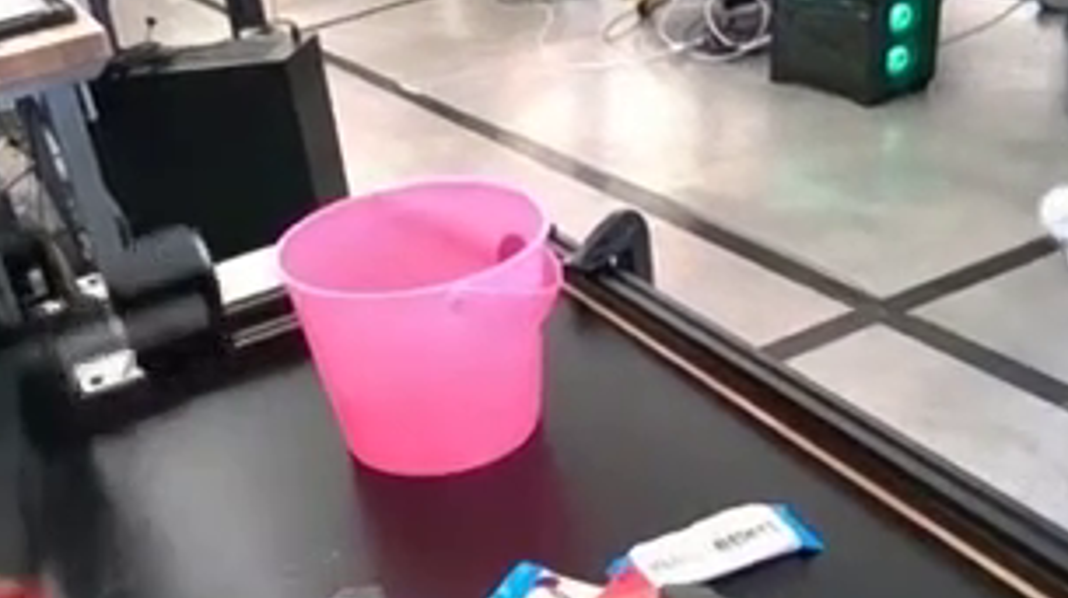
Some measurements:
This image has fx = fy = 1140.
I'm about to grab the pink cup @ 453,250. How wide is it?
5.2 in
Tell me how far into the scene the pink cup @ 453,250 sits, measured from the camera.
26.2 in
